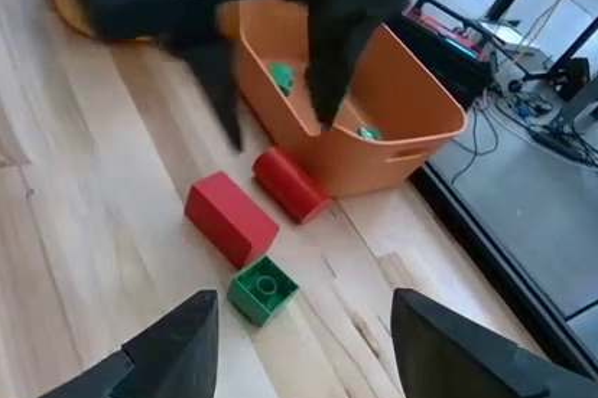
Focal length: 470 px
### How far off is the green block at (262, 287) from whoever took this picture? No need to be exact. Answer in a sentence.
The distance from the camera to the green block at (262, 287) is 30 cm.

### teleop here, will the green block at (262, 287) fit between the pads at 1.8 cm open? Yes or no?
no

